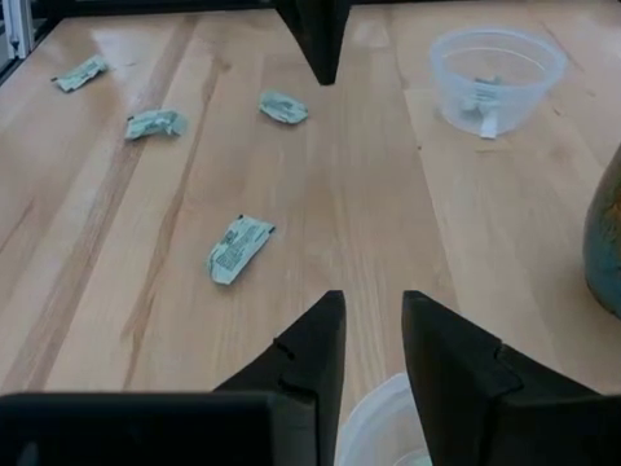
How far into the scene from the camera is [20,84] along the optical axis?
0.454 meters

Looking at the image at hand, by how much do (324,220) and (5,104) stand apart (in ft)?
1.176

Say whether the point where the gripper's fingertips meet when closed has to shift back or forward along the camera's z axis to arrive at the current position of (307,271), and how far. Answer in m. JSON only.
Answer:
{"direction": "forward", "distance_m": 0.162}

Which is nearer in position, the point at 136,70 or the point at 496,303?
the point at 496,303

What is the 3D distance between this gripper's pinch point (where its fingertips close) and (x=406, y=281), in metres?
0.158

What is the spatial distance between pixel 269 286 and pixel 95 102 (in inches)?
11.42

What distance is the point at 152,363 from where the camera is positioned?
23.6cm

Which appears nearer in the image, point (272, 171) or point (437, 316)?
point (437, 316)

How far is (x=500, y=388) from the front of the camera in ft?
0.191

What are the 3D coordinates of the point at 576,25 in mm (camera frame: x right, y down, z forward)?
(311, -243, 474)

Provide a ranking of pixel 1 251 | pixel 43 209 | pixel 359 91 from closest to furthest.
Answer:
pixel 1 251
pixel 43 209
pixel 359 91

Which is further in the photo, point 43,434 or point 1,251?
point 1,251

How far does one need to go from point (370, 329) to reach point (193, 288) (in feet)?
0.372

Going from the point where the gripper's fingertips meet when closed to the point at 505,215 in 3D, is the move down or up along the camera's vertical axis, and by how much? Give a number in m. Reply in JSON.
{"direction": "up", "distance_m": 0.032}

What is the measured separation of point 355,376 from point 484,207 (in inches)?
6.16

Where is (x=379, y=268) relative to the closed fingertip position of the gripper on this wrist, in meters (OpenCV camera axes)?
(0.029, 0.003, 0.160)

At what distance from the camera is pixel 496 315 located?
0.241 metres

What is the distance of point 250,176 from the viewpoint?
33.3 cm

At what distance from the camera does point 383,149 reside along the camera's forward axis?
0.345 metres

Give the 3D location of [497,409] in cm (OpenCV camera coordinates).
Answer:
(2.6, 2.4, 5.6)

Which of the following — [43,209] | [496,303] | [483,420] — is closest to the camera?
[483,420]

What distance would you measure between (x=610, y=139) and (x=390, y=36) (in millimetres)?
257

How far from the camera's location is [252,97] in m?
0.409

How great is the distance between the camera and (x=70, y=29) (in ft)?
1.774

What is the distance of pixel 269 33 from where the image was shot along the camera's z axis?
501mm

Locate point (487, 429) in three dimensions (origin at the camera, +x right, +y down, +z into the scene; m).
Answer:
(0.026, 0.028, 0.059)

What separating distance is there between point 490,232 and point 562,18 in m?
0.373
